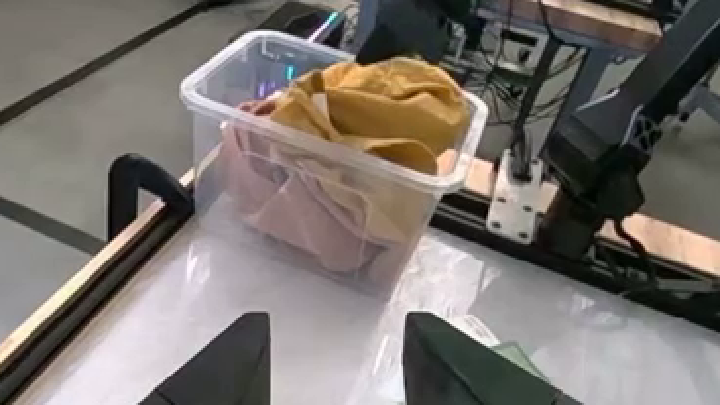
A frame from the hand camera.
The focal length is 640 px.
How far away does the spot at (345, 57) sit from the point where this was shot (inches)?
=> About 25.7 in
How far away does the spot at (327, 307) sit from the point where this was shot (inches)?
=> About 22.7 in
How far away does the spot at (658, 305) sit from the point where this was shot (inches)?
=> About 26.7 in
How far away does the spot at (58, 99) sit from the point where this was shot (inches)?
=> About 92.7 in
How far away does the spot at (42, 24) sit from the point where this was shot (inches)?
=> About 111.4 in
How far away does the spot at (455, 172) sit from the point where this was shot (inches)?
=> About 20.4 in
